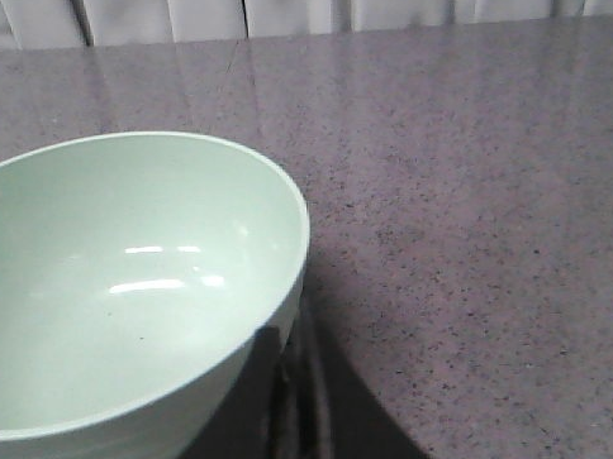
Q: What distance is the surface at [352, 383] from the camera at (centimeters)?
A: 9.1 cm
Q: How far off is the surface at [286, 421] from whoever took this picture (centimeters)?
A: 9.2 cm
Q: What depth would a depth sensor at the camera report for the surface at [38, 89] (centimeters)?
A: 64.9 cm
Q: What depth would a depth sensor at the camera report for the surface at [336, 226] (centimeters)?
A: 43.0 cm
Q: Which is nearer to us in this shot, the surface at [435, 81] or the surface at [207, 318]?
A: The surface at [207, 318]
